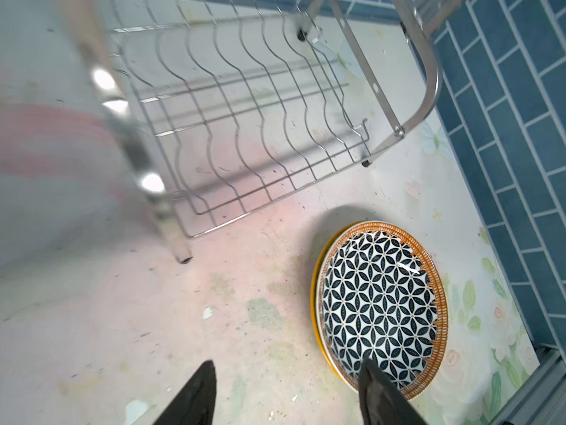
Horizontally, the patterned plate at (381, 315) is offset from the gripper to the right.
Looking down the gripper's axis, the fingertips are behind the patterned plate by 177 mm.
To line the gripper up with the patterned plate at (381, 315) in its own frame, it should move 128 mm to the right and 158 mm down.
